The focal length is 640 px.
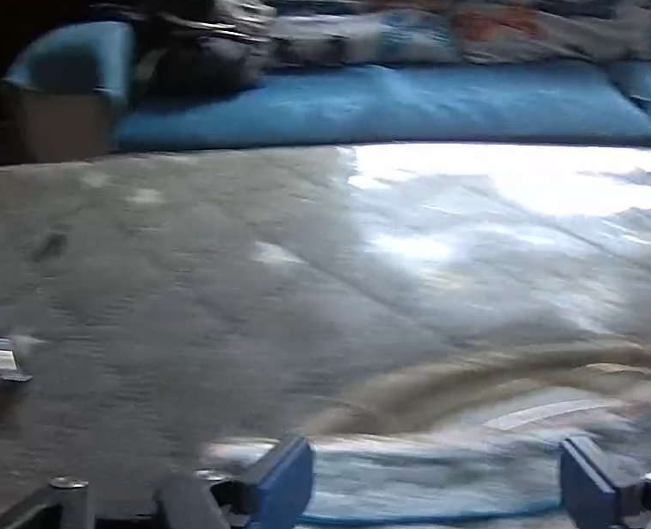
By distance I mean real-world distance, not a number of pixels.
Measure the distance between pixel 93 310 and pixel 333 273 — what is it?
12.2 centimetres

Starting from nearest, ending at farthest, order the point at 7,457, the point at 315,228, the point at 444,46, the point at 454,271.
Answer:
the point at 7,457, the point at 454,271, the point at 315,228, the point at 444,46

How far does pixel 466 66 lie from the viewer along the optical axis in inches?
57.58

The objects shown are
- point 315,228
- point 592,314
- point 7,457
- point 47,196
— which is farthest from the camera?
point 47,196

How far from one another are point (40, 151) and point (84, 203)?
0.979 m

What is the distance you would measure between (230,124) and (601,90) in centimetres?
85.2

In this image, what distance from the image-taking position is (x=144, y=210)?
373 millimetres

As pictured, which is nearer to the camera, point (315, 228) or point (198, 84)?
point (315, 228)

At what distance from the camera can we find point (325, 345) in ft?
0.892

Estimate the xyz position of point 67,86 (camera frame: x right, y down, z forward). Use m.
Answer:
(-0.525, -0.351, 1.166)

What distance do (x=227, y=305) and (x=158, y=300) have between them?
0.036 metres

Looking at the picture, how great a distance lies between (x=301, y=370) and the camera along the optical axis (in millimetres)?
262

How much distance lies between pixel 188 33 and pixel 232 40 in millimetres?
100

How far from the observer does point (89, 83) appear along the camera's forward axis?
1.166 metres

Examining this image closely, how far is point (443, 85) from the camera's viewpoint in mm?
1356

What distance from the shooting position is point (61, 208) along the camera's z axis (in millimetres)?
385

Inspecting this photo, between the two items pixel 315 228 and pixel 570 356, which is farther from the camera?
pixel 315 228

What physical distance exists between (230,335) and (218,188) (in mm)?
135

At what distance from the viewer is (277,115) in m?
1.254

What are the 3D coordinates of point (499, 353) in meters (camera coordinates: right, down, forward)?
(0.073, 0.038, 0.261)

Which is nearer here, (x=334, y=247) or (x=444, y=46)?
(x=334, y=247)

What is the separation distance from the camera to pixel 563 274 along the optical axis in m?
0.300

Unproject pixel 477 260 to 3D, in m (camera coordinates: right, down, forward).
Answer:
(0.076, -0.002, 0.313)
